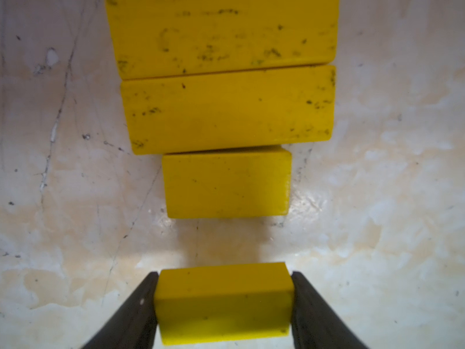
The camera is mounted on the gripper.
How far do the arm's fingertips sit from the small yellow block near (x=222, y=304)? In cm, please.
Distance is 1.3 centimetres.
